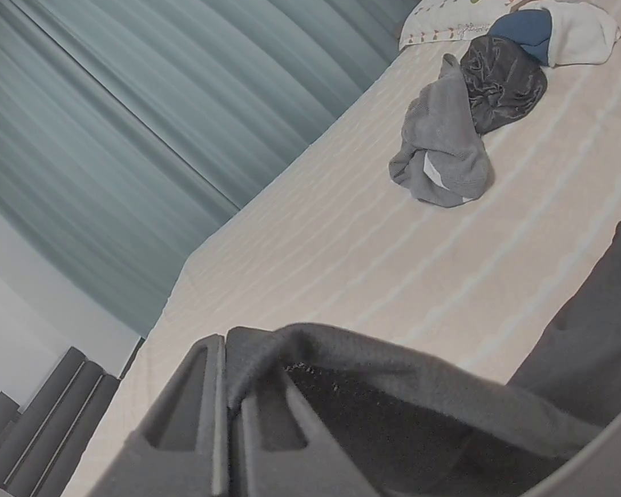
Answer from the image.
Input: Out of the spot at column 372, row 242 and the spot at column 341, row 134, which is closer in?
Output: The spot at column 372, row 242.
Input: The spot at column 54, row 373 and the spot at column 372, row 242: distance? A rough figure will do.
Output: 242 cm.
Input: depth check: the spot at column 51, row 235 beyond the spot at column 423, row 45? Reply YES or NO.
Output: YES.
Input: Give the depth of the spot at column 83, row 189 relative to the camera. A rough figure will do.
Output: 158 cm.
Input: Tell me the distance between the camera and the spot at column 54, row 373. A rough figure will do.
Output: 162 cm.
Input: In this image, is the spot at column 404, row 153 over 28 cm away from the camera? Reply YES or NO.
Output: YES.
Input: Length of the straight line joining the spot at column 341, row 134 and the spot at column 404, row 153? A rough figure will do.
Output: 57 cm.
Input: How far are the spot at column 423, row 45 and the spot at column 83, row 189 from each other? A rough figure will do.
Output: 213 cm.
